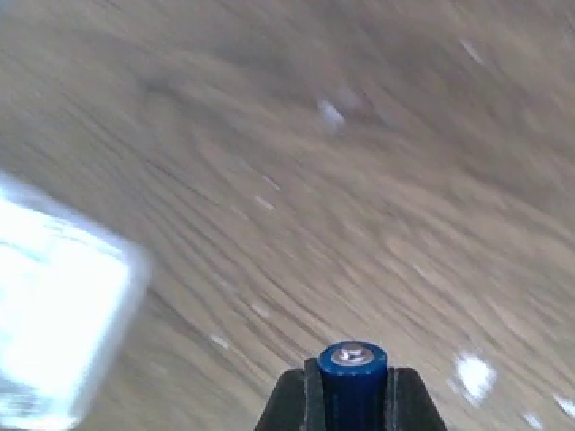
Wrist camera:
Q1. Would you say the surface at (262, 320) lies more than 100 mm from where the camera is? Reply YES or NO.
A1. YES

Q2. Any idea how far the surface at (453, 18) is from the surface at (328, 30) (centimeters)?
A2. About 7.7 cm.

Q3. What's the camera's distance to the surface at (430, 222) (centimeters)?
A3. Somewhere near 30.6 cm.

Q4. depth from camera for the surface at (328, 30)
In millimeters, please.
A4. Its depth is about 365 mm.

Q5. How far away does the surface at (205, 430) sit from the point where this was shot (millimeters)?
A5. The depth is 346 mm.

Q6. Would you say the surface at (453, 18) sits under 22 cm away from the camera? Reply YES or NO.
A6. NO

